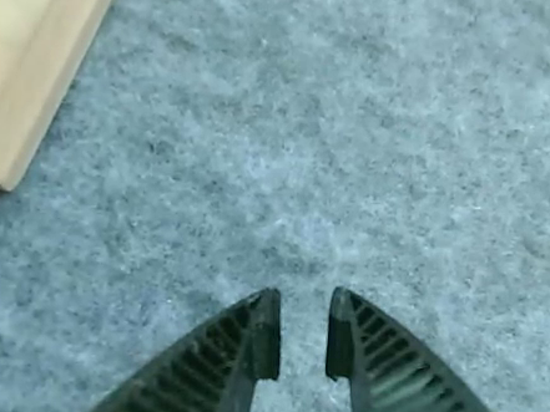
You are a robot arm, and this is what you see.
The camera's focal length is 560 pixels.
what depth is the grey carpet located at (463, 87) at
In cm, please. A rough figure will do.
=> Around 16 cm.
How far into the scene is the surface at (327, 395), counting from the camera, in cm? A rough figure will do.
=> Around 14 cm.
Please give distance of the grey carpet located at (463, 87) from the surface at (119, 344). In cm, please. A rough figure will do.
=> Around 12 cm.
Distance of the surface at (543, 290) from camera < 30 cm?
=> Yep.
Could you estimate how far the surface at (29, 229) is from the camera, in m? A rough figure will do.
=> Around 0.14 m.
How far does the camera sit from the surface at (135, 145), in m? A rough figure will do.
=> Around 0.15 m.
